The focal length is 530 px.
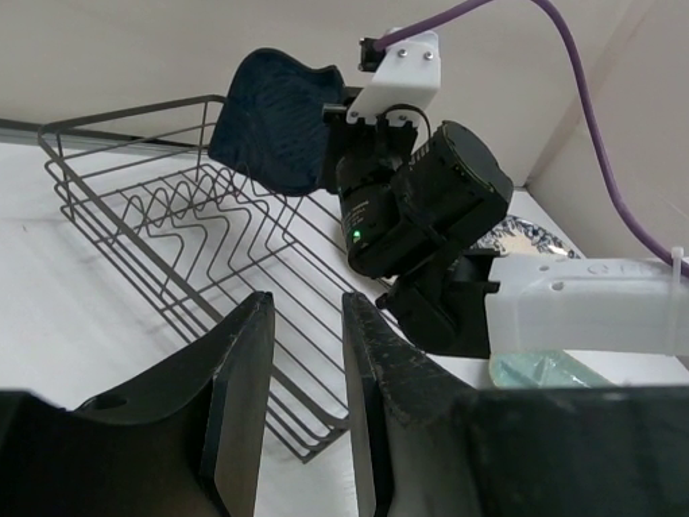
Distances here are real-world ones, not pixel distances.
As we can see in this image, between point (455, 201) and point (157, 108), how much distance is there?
1.331 feet

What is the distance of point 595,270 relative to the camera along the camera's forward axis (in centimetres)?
34.7

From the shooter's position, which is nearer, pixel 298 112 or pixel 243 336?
pixel 243 336

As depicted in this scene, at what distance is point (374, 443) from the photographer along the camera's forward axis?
0.062 metres

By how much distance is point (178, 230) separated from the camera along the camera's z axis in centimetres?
60.3

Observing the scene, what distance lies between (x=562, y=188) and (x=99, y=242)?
0.856 metres

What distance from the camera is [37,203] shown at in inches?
21.95

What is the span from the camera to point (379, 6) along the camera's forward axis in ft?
2.350

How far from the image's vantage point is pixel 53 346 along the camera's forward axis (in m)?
0.448

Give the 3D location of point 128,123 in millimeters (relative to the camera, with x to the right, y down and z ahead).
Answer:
(-291, -182, 693)

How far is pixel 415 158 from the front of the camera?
0.344m

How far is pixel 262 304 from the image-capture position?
12.9 centimetres

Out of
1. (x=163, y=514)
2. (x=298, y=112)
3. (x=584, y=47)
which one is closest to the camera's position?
(x=163, y=514)

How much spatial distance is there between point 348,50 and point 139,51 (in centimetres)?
28.6

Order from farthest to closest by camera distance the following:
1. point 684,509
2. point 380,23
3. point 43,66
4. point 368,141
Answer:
point 380,23 > point 43,66 > point 368,141 > point 684,509

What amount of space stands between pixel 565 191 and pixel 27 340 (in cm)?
94.0

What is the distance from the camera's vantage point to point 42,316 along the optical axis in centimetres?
46.4

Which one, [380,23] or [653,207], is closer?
[380,23]

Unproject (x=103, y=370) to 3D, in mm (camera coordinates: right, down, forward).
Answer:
(-209, 97, 450)

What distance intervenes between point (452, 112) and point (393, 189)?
0.600 meters

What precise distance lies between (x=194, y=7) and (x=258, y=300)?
0.608m

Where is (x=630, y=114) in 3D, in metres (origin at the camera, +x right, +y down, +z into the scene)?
(0.493, -0.249, 0.914)

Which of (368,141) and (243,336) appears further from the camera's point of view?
(368,141)
